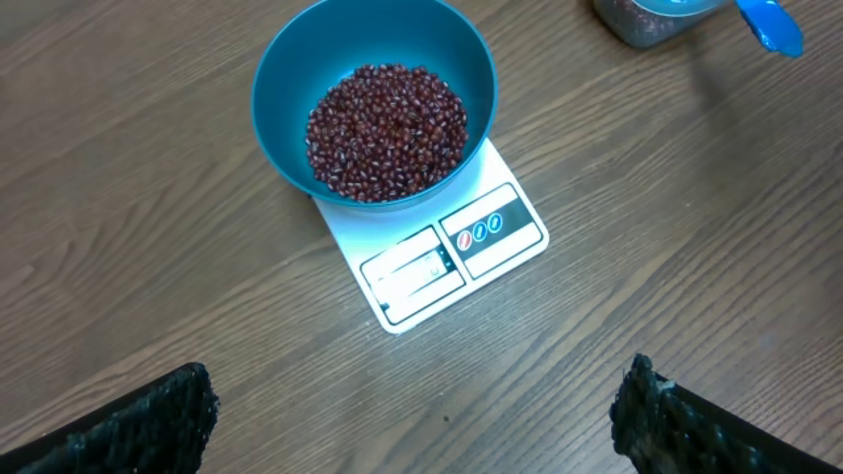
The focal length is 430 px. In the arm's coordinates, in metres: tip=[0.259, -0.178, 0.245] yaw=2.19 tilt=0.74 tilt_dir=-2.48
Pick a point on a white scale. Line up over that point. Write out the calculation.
White scale: at (426, 250)
Going straight down, the gripper lands at: (435, 371)
Offset right in the image ≈ -0.008 m
Offset up in the image ≈ 0.093 m
Image right, in the arm's axes = (cos(yaw), sin(yaw)) = (cos(2.19), sin(2.19)) = (-0.580, 0.814)
Image up, in the arm's axes = (-sin(yaw), cos(yaw)) = (-0.814, -0.580)
Move = offset right · image right + offset up · image up = -0.008 · (-0.580, 0.814) + 0.093 · (-0.814, -0.580) = (-0.071, -0.060) m
Goal = tip + move = (0.259, -0.178) + (-0.071, -0.060) = (0.188, -0.238) m
Length of the move = √((-0.071)² + (-0.060)²) = 0.093 m
Already lined up (within 0.02 m)? 0.093 ≥ 0.02, so no
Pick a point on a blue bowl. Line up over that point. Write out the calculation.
Blue bowl: at (344, 34)
Going straight down, the gripper lands at: (435, 371)
Offset right in the image ≈ -0.069 m
Offset up in the image ≈ 0.251 m
Image right, in the arm's axes = (cos(yaw), sin(yaw)) = (cos(2.19), sin(2.19)) = (-0.580, 0.814)
Image up, in the arm's axes = (-sin(yaw), cos(yaw)) = (-0.814, -0.580)
Move = offset right · image right + offset up · image up = -0.069 · (-0.580, 0.814) + 0.251 · (-0.814, -0.580) = (-0.164, -0.202) m
Goal = tip + move = (0.259, -0.178) + (-0.164, -0.202) = (0.095, -0.380) m
Length of the move = √((-0.164)² + (-0.202)²) = 0.260 m
Already lined up (within 0.02 m)? 0.260 ≥ 0.02, so no
